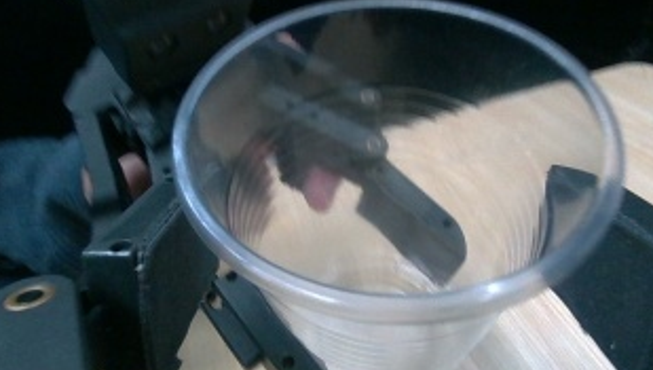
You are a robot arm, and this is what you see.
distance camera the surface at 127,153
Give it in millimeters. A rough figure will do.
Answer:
152 millimeters
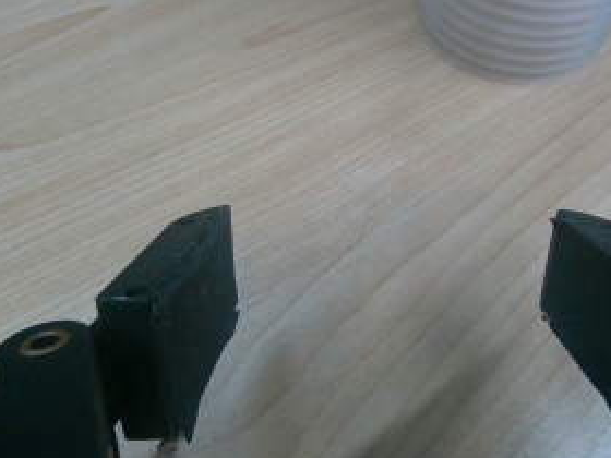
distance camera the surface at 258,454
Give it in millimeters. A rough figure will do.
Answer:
105 millimeters
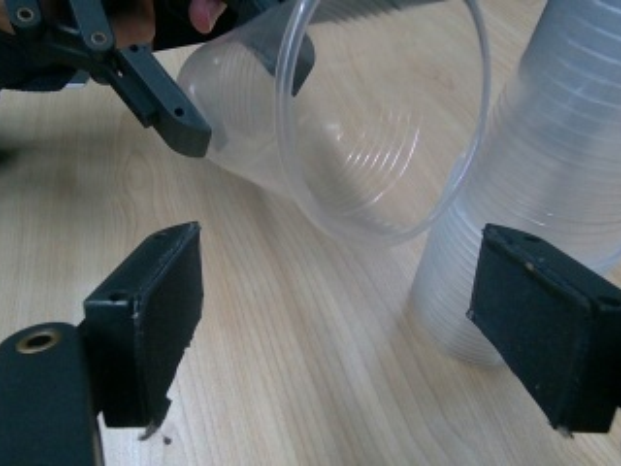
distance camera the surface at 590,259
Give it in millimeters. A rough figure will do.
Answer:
149 millimeters
